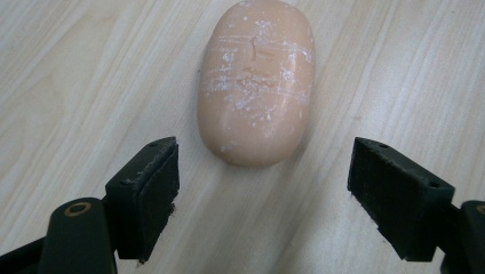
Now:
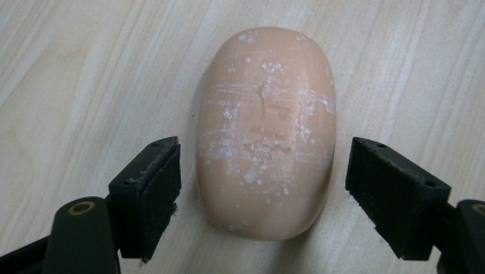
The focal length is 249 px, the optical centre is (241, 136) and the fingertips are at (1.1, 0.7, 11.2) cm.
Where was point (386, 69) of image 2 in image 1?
[360, 45]
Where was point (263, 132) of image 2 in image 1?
[253, 71]
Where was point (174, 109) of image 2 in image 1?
[183, 65]
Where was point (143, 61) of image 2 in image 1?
[161, 26]
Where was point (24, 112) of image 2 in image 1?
[61, 62]
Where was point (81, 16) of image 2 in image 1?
out of view
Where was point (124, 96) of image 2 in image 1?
[143, 53]
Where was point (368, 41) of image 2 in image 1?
[347, 21]
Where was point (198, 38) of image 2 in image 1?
[208, 11]
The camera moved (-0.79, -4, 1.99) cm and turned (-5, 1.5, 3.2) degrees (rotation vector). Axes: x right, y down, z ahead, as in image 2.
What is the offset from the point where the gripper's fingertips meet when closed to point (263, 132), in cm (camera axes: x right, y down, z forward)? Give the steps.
Match in image 1: (253, 71)
Lens distortion: small
Without the rotation = (253, 71) rotated by (5, -1.5, -3.2) degrees = (242, 47)
Parallax in y = 47 − 132 = -85 px
Pixels from centre = 47 − 136 = -89 px
Depth = (focal length × move down − pixels from centre × move ahead) ÷ parallax = (249 × (-4) − (-89) × 1.99) ÷ (-85) = (-996 − (-177.11)) ÷ (-85) = -818.89 ÷ (-85) = 9.6 cm
Right of the camera = (x − centre x) × depth ÷ focal length = (263 − 241) × 9.6 ÷ 249 = 0.8 cm
Down from the camera = (y − centre y) × depth ÷ focal length = (132 − 136) × 9.6 ÷ 249 = -0.2 cm
Offset = (right, down, depth) − fingertips = (0.8, -0.2, 9.6) − (1.1, 0.7, 11.2) = (-0.3, -0.9, -1.6) cm
Between the fingers? maybe
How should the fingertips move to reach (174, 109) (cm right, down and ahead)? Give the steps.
Match in image 1: (183, 65)
Lens distortion: small
Without the rotation = (183, 65) rotated by (5, -1.5, -3.2) degrees = (170, 44)
Parallax in y = 44 − 109 = -65 px
Pixels from centre = 44 − 136 = -92 px
Depth = (focal length × move down − pixels from centre × move ahead) ÷ parallax = (249 × (-4) − (-92) × 1.99) ÷ (-65) = (-996 − (-183.08)) ÷ (-65) = -812.92 ÷ (-65) = 12.5 cm
Right of the camera = (x − centre x) × depth ÷ focal length = (174 − 241) × 12.5 ÷ 249 = -3.4 cm
Down from the camera = (y − centre y) × depth ÷ focal length = (109 − 136) × 12.5 ÷ 249 = -1.4 cm
Offset = (right, down, depth) − fingertips = (-3.4, -1.4, 12.5) − (1.1, 0.7, 11.2) = (-4.5, -2.1, 1.3) cm
Between the fingers? no
